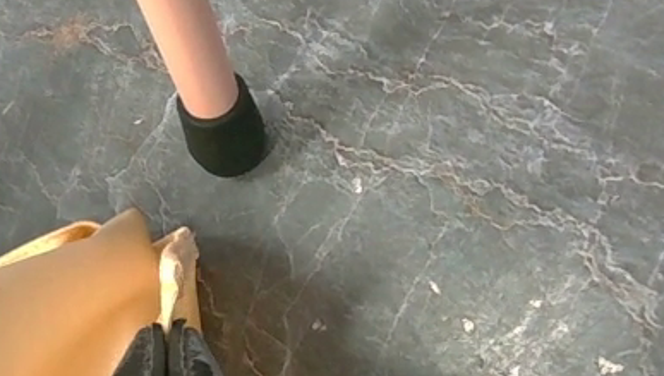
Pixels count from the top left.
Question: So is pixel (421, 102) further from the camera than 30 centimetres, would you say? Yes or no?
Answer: No

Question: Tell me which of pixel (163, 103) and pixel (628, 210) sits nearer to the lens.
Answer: Pixel (628, 210)

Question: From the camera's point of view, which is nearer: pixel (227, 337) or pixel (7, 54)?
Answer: Pixel (227, 337)

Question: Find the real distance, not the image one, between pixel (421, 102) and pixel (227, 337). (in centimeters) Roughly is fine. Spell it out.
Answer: Seven centimetres

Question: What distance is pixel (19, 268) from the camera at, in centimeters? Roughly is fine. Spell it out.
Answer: Fifteen centimetres

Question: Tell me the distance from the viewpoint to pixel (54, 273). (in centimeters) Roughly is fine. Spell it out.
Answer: Sixteen centimetres

